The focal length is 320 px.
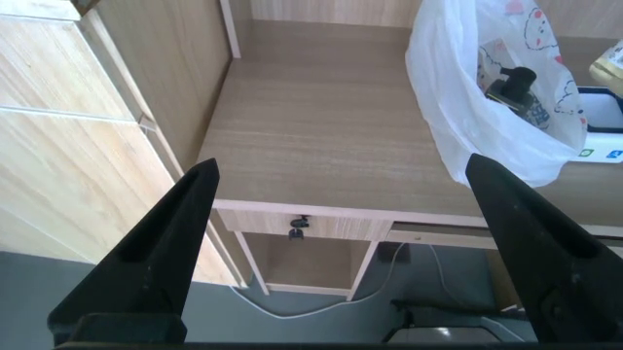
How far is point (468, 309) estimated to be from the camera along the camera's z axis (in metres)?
1.002

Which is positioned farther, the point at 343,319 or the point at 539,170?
the point at 343,319

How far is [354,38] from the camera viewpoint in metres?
0.660

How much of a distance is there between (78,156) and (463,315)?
1.068 metres

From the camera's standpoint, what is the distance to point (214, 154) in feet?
1.607

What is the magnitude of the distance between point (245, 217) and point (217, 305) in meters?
0.622

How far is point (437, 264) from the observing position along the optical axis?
1082 millimetres

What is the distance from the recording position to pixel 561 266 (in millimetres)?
80

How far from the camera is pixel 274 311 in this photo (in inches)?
39.37

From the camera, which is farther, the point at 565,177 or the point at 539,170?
the point at 565,177

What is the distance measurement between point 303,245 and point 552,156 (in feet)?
2.484

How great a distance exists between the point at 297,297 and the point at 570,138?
0.841 m

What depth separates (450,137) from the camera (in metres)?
0.455

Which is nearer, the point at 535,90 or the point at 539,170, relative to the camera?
the point at 539,170

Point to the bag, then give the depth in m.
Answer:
[467,136], 0.414 m

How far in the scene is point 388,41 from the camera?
656 millimetres

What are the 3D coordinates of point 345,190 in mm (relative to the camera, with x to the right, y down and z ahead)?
(55, 11, 456)

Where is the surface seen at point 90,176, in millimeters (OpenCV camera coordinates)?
(-338, -10, 514)
